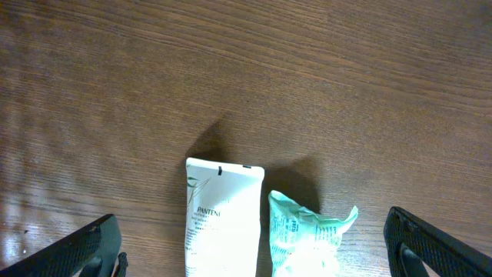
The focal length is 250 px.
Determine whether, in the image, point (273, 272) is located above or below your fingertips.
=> below
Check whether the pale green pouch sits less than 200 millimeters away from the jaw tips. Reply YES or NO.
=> YES
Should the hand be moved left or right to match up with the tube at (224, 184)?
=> left
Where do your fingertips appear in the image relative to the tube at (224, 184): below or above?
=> below
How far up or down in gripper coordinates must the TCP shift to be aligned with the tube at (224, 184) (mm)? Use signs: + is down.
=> 50
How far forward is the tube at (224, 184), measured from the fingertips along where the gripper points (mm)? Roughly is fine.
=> 95
